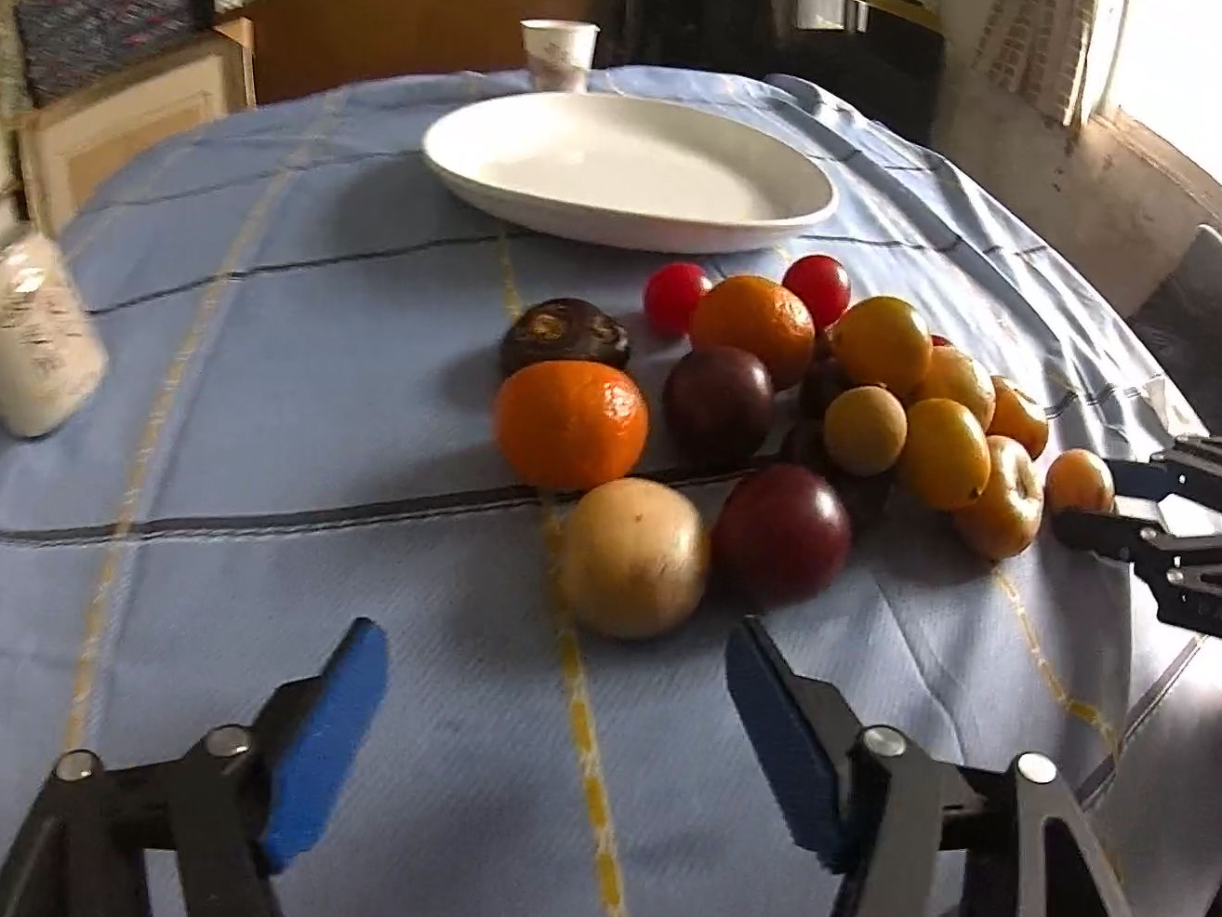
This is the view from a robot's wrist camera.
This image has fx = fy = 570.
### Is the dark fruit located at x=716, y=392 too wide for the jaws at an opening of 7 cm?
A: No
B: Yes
A

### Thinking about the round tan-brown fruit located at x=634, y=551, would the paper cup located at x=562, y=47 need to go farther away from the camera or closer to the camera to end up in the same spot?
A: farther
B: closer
B

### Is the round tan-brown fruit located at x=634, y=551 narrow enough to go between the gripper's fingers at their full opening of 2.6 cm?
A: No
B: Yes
A

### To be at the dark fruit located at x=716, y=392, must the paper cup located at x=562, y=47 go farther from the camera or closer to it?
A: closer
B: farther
A

